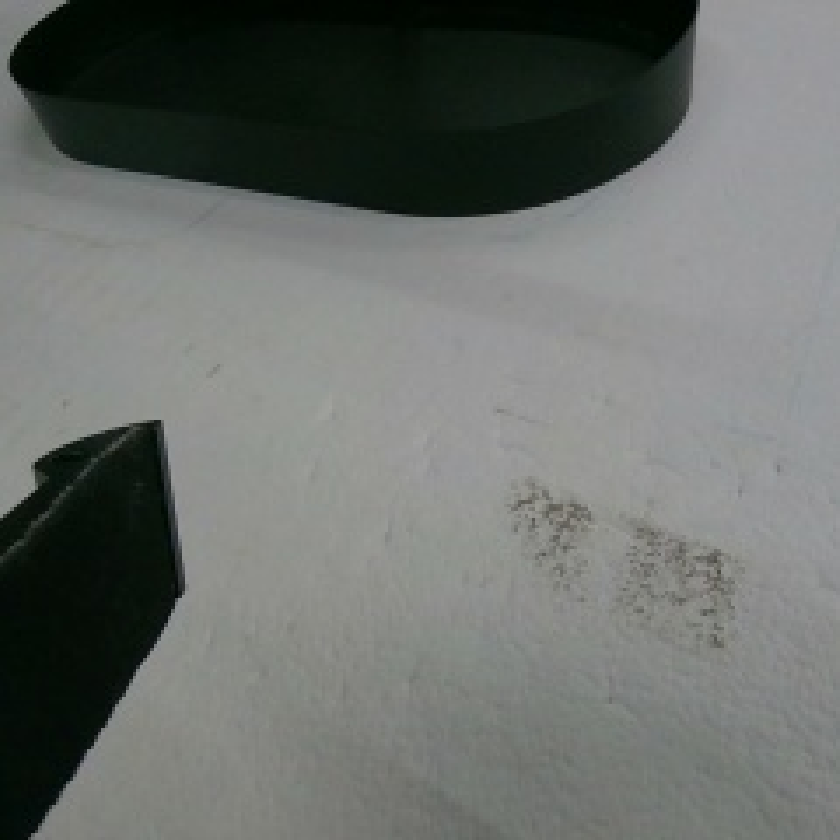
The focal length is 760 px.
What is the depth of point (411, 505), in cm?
17.3
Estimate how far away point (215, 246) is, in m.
0.26
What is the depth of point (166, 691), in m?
0.15
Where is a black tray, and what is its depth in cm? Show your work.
Location: (362, 89)
Endpoints: (33, 108), (687, 108)
Size in pixels = 687 - 33 = 654 px
Actual size ≈ 25.1 cm
Distance = focal length * actual size / size in pixels = 760 * 25.1 / 654 = 29.2 cm
